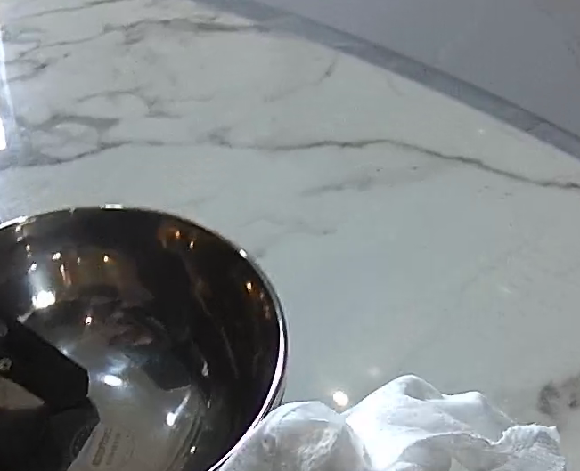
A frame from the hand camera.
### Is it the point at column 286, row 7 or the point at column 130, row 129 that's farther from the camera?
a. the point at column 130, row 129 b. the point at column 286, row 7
b

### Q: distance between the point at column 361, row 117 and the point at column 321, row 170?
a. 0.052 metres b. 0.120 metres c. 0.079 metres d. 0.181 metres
c

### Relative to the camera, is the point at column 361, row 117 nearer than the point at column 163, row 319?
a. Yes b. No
b

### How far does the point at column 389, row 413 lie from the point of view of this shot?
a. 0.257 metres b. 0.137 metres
b

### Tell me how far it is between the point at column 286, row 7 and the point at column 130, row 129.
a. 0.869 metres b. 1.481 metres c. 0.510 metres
b

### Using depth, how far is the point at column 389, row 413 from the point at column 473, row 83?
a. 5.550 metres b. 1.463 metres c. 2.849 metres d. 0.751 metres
b

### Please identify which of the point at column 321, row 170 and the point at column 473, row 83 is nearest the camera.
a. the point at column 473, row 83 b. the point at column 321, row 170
b

